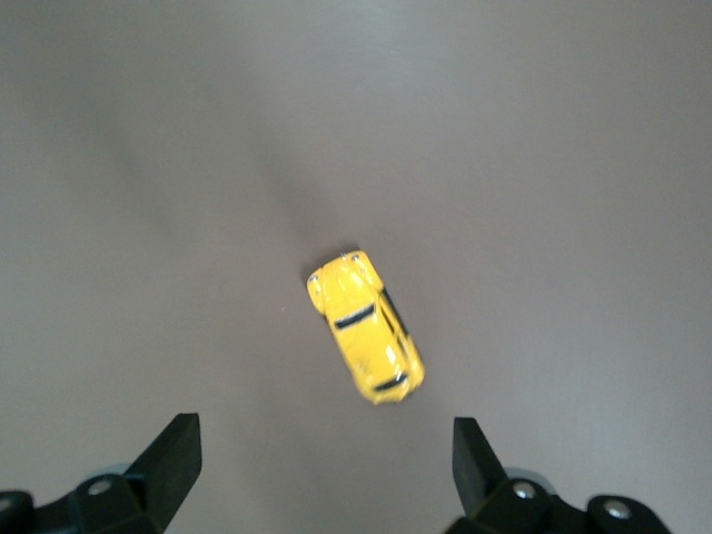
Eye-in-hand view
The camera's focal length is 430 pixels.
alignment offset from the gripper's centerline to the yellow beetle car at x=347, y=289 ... Right 0.2 inches / up 1.3 inches.
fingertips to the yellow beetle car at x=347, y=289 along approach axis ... 4.4 inches.
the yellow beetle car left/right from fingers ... Right 0.2 inches.
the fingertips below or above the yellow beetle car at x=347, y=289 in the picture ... Below.
